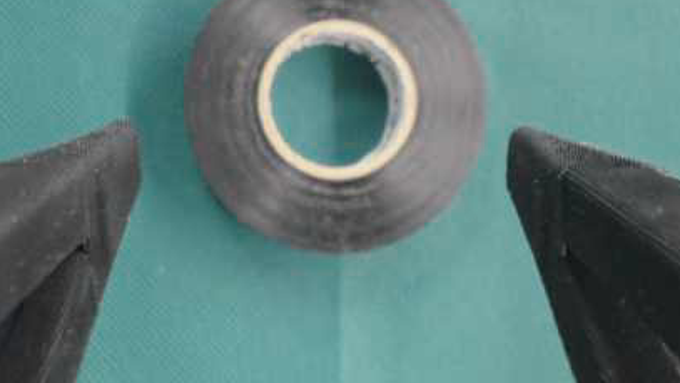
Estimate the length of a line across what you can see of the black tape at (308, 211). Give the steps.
True size ≈ 6.9 cm
Edges: (187, 101), (483, 101)
Size in pixels = 483 - 187 = 296 px
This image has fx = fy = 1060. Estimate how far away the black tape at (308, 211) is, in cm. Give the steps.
Distance from the camera = focal length × true size / size in pixels = 1060 × 6.9 / 296 = 24.7 cm
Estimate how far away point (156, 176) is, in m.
0.259
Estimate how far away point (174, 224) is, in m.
0.258
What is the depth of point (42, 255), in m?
0.128
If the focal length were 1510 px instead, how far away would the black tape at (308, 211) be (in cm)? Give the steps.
Distance from the camera = focal length × true size / size in pixels = 1510 × 6.9 / 296 = 35.2 cm
